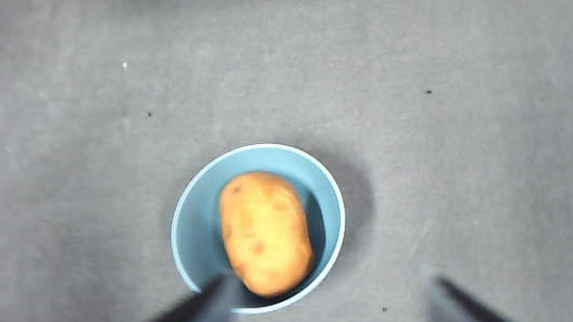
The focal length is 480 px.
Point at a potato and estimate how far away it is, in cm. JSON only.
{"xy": [266, 231], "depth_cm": 31.9}
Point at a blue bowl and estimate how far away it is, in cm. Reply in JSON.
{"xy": [196, 215], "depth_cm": 34.7}
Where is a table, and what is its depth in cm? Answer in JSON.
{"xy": [520, 128], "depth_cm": 38.5}
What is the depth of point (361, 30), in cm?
43.8
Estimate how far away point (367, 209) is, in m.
0.377
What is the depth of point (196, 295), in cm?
11.2
